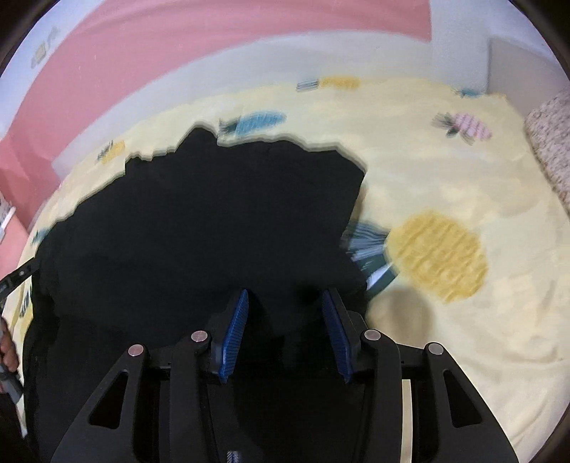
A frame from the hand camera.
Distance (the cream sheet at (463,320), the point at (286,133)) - 0.389 metres.
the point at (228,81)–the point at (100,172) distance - 0.484 metres.
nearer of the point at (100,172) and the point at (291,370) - The point at (291,370).
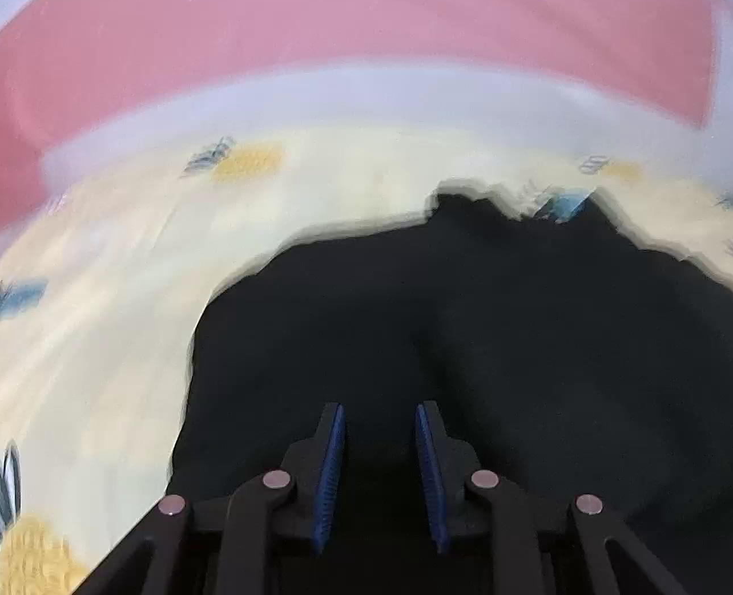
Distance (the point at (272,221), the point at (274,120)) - 0.317 metres.
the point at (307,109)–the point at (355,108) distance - 0.087 metres.
